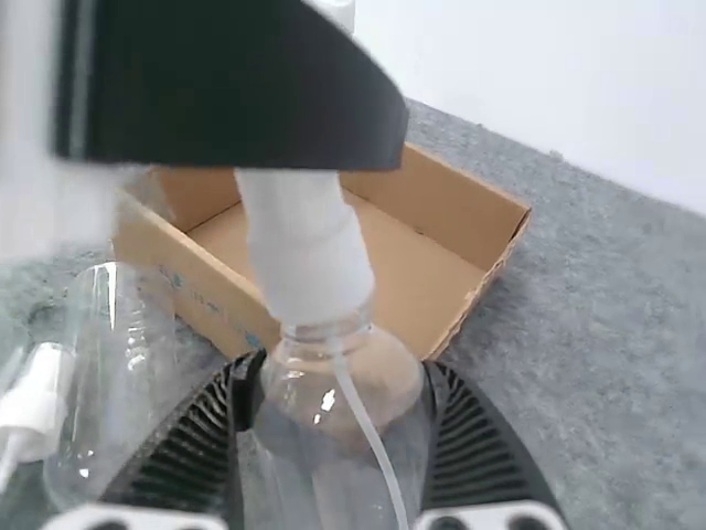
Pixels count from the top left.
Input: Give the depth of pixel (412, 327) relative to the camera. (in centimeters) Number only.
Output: 26.6
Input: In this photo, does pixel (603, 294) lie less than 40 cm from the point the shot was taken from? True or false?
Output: true
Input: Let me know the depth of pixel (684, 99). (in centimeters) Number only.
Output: 37.7
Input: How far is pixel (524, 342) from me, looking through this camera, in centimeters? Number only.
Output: 27.8
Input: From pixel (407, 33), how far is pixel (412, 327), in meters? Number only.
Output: 0.291
